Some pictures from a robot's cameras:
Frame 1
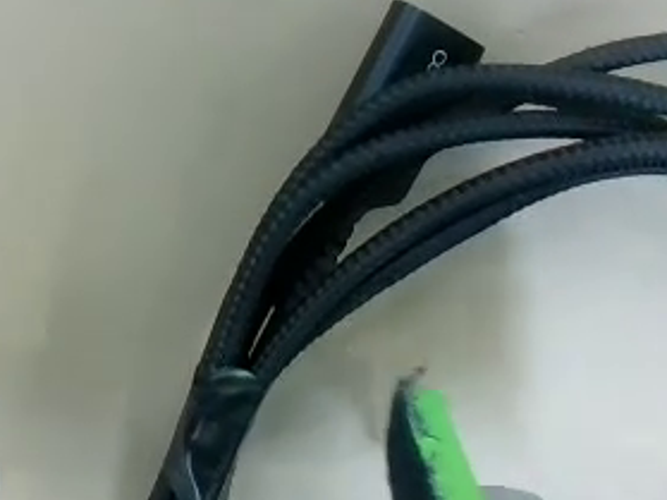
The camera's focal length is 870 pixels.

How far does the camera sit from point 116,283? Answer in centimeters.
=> Looks like 15.5 cm.
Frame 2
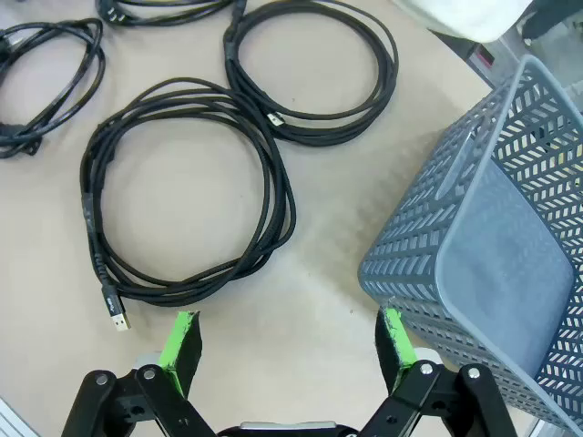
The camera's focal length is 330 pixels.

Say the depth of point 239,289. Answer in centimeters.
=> It's 24.6 cm away.
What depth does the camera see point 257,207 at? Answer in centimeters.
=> It's roughly 25.8 cm from the lens.
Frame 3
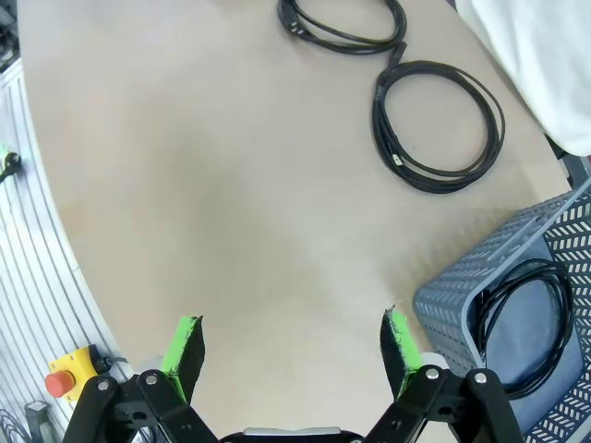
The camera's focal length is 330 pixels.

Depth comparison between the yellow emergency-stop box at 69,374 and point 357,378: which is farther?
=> It would be the yellow emergency-stop box at 69,374.
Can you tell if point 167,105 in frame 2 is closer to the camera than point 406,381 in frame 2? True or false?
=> False
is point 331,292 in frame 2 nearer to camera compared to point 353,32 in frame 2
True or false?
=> True
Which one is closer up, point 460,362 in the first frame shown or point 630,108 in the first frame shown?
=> Point 630,108 in the first frame shown, it seems.
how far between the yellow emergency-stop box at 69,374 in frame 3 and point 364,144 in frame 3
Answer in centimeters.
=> Approximately 51.5 cm.
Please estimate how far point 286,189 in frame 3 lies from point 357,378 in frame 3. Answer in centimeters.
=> They're about 21.2 cm apart.
